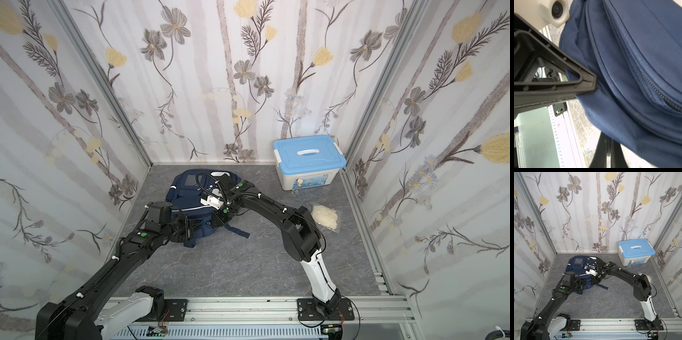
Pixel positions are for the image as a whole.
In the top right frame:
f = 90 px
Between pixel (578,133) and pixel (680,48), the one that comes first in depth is pixel (680,48).
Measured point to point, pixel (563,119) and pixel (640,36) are 0.357 m apart.
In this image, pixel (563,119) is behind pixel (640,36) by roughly 0.276 m.
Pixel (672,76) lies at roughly 0.063 m from the camera.
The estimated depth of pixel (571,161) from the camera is 0.328 m.
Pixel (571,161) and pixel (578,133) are 0.101 m apart.
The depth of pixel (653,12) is 0.083 m.
